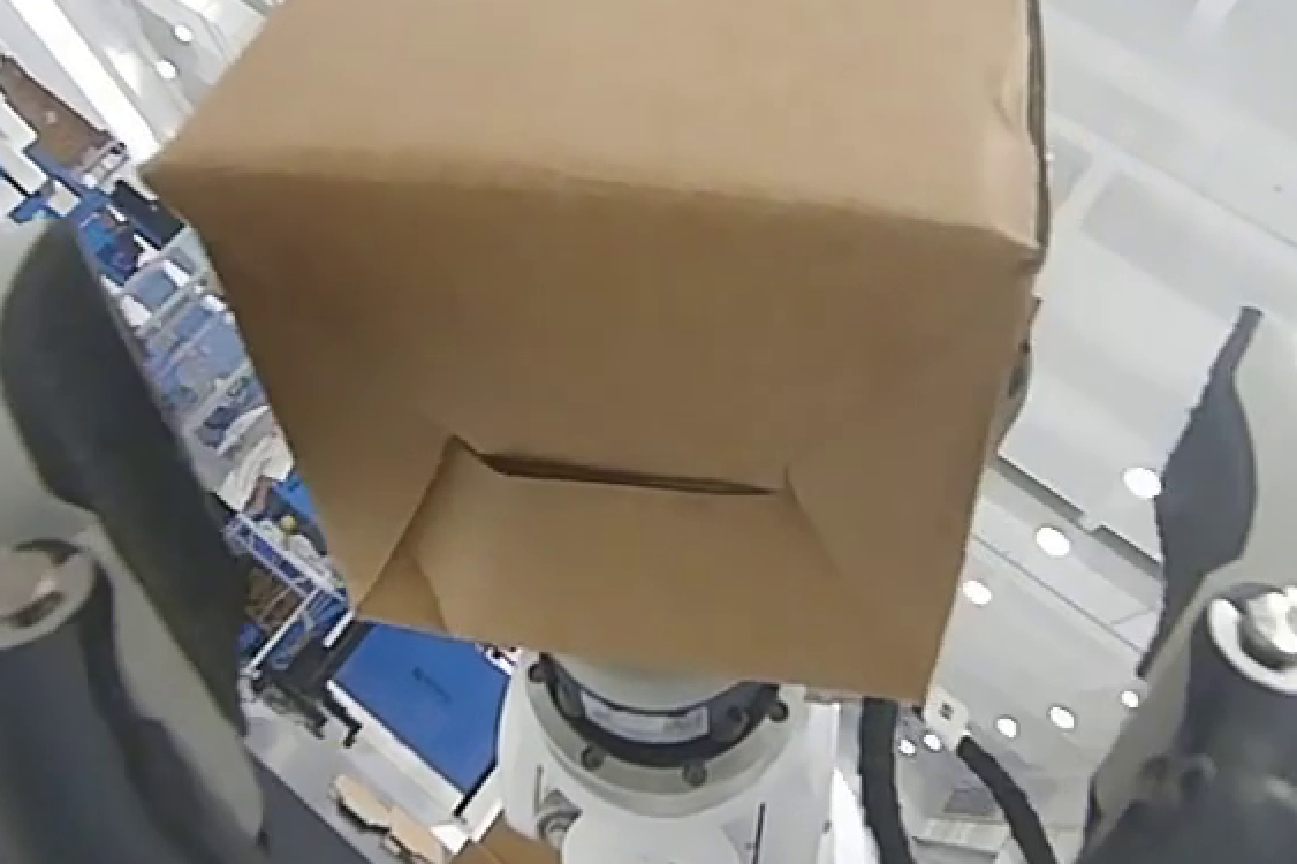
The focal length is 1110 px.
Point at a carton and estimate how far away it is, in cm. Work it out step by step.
Position in the image: (646, 194)
Edge pixels: (158, 187), (1041, 275)
Size in pixels = sqrt((1041 - 158)^2 + (275 - 187)^2) = 887 px
True size ≈ 7.6 cm
Distance from the camera = focal length * true size / size in pixels = 1110 * 7.6 / 887 = 9.5 cm
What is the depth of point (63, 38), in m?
6.632
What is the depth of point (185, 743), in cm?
7.5
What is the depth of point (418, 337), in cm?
10.6
